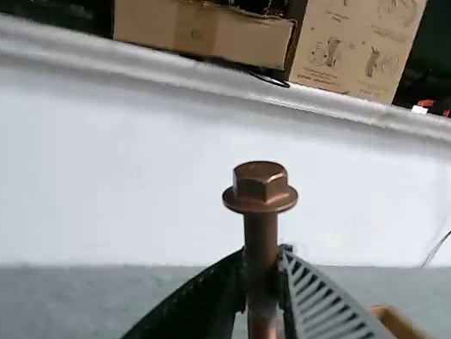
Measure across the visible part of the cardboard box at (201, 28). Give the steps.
Physical size ≈ 18.8 cm
Edges: (115, 13), (288, 44)
Apparent size = sqrt((288 - 115)^2 + (44 - 13)^2) = 176 px
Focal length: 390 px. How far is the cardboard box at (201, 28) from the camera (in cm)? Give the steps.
Distance from the camera = focal length * physical size / apparent size = 390 * 18.8 / 176 = 41.7 cm
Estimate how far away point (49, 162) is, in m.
0.413
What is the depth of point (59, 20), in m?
0.396
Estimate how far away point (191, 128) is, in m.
0.463
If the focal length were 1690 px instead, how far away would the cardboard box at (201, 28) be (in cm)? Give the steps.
Distance from the camera = focal length * physical size / apparent size = 1690 * 18.8 / 176 = 180.5 cm
